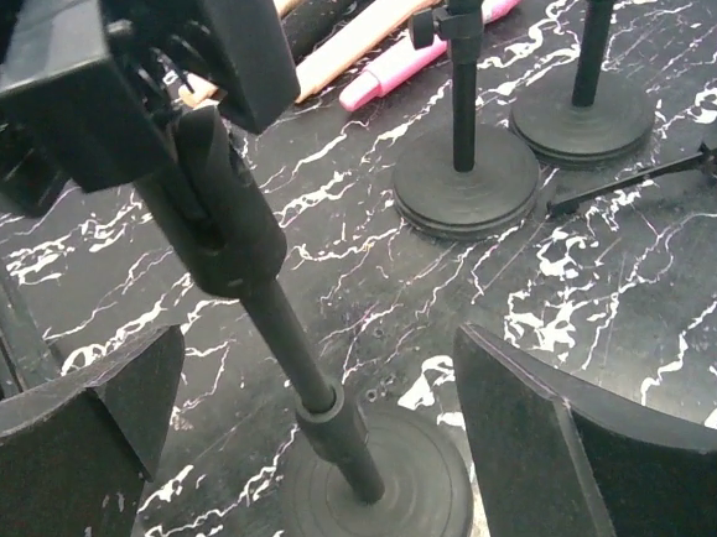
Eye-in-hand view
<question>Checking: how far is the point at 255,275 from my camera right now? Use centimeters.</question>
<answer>11.3cm</answer>
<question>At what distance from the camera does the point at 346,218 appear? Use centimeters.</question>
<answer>44.1cm</answer>
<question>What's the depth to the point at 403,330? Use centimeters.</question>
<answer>37.3cm</answer>
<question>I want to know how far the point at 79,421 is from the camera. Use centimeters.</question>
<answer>8.8cm</answer>
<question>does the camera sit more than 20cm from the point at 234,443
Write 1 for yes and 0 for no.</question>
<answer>1</answer>
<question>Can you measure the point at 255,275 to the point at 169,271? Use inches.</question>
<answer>14.0in</answer>
